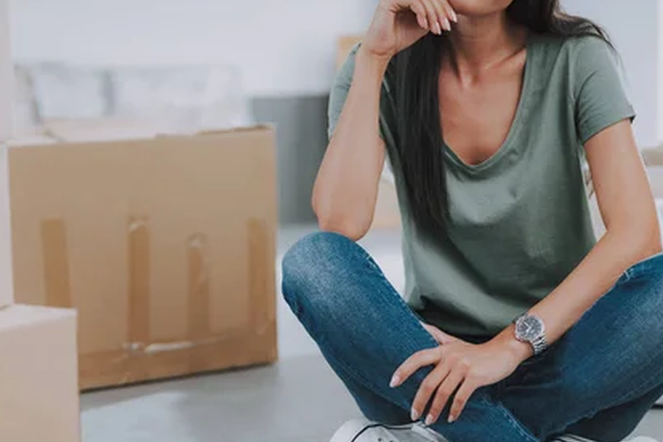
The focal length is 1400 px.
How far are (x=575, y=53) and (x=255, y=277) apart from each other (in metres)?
1.05

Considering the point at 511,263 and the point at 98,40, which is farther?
the point at 98,40

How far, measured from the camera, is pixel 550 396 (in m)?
1.86

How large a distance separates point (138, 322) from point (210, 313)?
16cm

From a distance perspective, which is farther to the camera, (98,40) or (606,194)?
(98,40)

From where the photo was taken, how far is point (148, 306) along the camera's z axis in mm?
2663

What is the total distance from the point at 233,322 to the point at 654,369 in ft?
3.71

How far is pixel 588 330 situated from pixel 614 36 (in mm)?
3455

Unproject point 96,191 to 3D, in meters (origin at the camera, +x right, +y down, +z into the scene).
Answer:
(-0.44, -0.06, 2.59)

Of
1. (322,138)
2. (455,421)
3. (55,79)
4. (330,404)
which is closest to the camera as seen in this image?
(455,421)

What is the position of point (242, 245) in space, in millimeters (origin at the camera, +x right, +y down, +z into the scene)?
(-176, 49, 2776)

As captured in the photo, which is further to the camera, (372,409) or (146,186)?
(146,186)

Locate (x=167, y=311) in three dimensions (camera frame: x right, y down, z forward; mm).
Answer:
(-317, 175, 2690)

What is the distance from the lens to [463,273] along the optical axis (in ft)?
6.52

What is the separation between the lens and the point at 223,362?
2765mm

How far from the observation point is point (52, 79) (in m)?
4.41

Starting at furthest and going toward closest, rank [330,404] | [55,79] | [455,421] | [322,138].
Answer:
[322,138], [55,79], [330,404], [455,421]

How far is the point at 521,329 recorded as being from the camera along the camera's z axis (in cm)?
180

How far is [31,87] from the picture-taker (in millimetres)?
4338

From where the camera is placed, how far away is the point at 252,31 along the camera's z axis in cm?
498

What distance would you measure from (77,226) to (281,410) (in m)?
0.51

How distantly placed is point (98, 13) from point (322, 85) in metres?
0.97

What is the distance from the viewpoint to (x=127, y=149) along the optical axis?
8.58 feet
